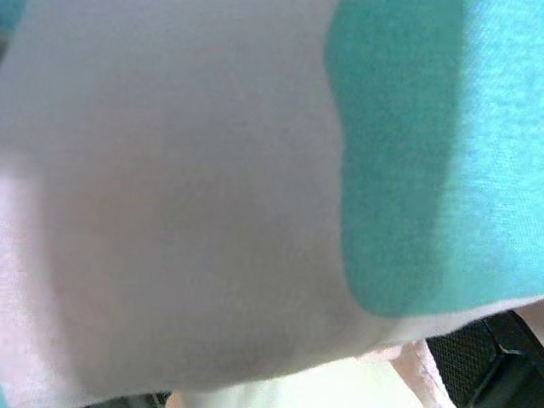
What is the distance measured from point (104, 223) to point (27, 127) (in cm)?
2.0

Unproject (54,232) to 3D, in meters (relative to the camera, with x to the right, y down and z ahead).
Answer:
(-0.039, 0.006, 0.061)

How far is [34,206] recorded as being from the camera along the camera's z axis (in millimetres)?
60

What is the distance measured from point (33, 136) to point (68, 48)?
0.055 feet

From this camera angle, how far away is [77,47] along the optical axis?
6.1cm

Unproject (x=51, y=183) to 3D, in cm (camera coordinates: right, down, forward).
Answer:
(-3.9, -0.3, 6.1)

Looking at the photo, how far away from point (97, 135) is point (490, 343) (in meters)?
0.089

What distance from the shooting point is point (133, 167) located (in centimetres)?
6.4

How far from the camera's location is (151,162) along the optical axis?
0.064 m

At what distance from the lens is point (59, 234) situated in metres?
0.062

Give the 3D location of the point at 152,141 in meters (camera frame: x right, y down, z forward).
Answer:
(-0.023, -0.011, 0.064)

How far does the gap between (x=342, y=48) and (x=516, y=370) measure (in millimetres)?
71

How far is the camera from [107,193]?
6.4 cm

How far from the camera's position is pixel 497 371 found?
68 millimetres

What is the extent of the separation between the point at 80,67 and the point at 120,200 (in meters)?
0.025

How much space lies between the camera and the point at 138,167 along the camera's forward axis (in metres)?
0.064

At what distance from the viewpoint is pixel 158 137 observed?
6.5cm
